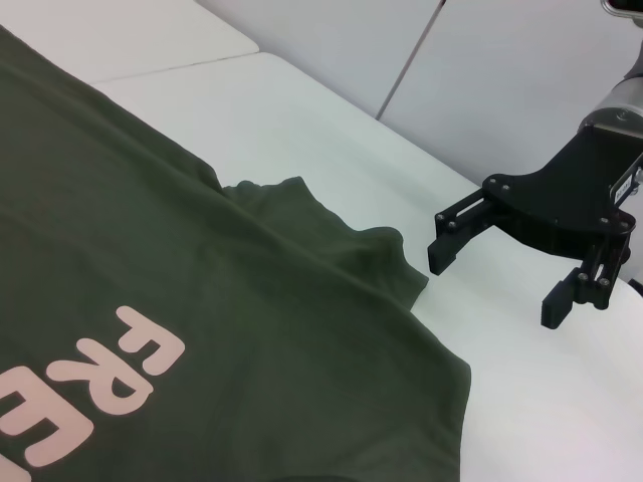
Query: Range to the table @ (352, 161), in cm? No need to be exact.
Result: Around 67 cm.
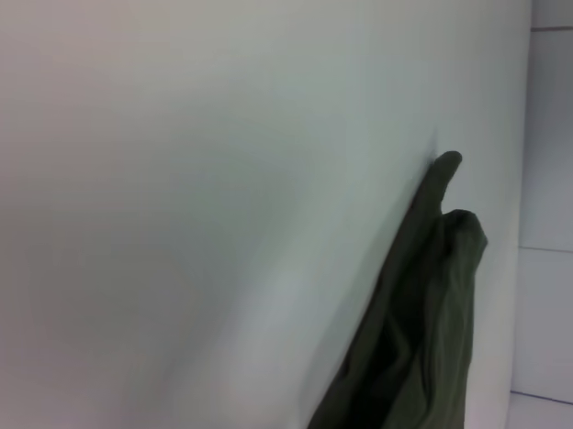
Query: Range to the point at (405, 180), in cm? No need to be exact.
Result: Around 29 cm.
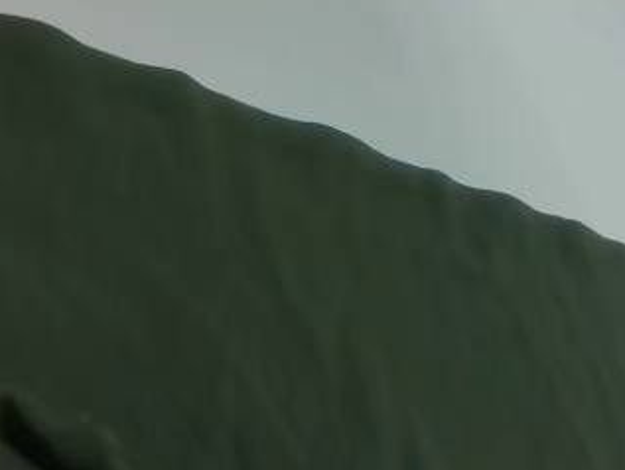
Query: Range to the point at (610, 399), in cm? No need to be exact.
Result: Around 48 cm.
